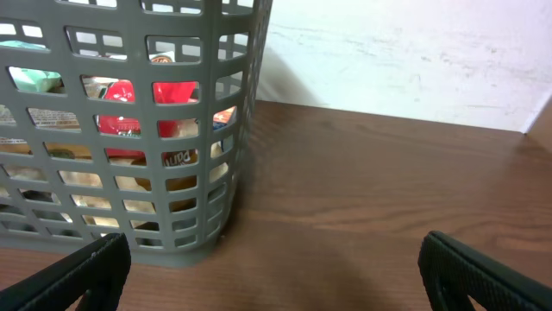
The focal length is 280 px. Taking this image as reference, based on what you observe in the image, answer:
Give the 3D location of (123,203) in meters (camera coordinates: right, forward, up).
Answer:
(-0.104, 0.194, -0.034)

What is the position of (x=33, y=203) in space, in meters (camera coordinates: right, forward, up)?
(-0.172, 0.199, -0.035)

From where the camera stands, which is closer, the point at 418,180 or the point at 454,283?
the point at 454,283

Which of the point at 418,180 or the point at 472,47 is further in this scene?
the point at 472,47

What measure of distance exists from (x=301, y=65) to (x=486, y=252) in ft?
1.422

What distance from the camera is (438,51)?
537 millimetres

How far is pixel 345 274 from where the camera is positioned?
0.280m

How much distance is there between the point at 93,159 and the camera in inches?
6.58

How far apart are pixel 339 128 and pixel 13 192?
0.474 meters

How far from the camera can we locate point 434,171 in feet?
1.480

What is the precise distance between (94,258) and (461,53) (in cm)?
65.6

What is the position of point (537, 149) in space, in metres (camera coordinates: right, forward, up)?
(0.528, 0.554, 0.009)

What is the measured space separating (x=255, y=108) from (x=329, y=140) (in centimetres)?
17.5

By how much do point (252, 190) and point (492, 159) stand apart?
448 millimetres

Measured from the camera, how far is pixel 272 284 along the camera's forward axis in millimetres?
263

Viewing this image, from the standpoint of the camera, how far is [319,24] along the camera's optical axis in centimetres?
52.9

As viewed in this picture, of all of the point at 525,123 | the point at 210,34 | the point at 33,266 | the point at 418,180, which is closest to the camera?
the point at 210,34

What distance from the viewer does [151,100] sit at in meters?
0.142

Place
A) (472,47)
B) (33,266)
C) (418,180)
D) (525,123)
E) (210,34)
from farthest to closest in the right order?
1. (525,123)
2. (472,47)
3. (418,180)
4. (33,266)
5. (210,34)

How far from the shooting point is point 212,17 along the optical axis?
127 millimetres

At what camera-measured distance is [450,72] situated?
556mm

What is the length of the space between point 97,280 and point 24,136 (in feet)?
0.429
